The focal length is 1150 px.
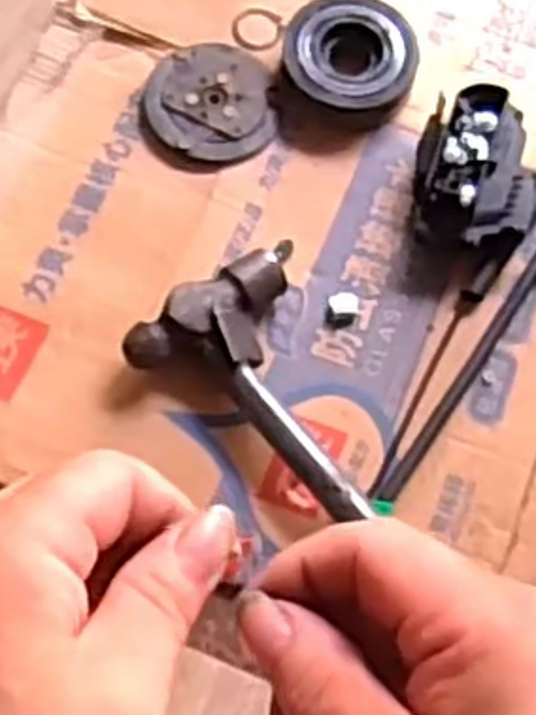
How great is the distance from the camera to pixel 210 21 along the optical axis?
0.917 meters

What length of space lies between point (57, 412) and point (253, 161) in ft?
0.780

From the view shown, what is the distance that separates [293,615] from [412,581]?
0.035m

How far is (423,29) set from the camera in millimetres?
928

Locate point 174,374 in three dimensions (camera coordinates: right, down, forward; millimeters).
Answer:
(-62, 11, 789)

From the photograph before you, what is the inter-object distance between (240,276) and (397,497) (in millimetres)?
184

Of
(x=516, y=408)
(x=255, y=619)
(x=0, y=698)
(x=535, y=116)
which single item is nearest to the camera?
(x=0, y=698)

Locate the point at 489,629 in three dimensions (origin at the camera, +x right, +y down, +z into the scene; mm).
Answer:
(52, 63, 270)

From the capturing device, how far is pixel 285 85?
0.889m

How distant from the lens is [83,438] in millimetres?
784

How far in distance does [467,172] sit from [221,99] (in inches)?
7.98

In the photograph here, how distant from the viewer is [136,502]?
30.2 centimetres

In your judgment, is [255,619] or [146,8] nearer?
[255,619]

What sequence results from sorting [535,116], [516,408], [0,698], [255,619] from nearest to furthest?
1. [0,698]
2. [255,619]
3. [516,408]
4. [535,116]

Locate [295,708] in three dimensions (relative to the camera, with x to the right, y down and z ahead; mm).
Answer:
(7, 84, 285)

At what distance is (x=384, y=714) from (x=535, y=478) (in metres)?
0.527

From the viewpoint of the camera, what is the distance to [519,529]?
77.0 centimetres

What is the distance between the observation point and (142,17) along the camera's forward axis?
91.6 cm

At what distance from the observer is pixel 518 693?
0.859 feet

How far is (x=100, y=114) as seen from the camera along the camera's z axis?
884mm

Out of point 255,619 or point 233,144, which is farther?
point 233,144

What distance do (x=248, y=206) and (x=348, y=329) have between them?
0.121 m

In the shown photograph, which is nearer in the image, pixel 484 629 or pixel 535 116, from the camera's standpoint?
pixel 484 629
